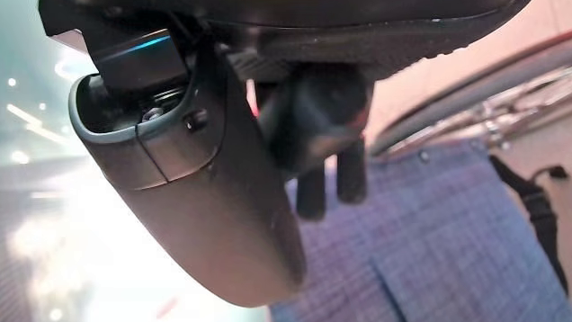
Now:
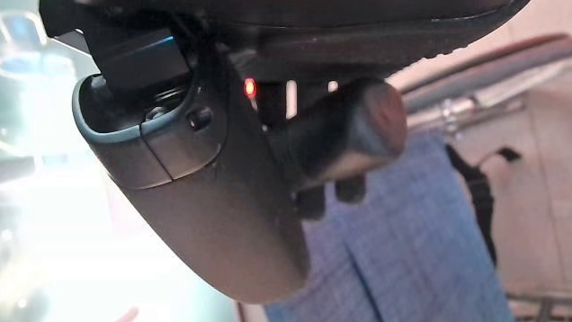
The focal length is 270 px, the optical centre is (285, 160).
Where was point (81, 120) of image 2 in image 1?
on the gripper
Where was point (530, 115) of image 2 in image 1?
out of view
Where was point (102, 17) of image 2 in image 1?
on the gripper
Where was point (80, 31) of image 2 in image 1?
on the gripper
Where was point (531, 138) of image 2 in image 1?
out of view
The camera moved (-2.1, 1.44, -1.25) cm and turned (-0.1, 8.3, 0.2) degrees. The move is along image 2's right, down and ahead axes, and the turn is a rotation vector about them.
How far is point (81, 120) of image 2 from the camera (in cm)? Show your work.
In image 1: it moves with the camera, so can't triangulate
Depth by eye ≈ 5.2 cm
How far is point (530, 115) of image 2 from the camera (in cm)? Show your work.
In image 1: out of view, so can't triangulate
Depth by eye ≈ 60.0 cm
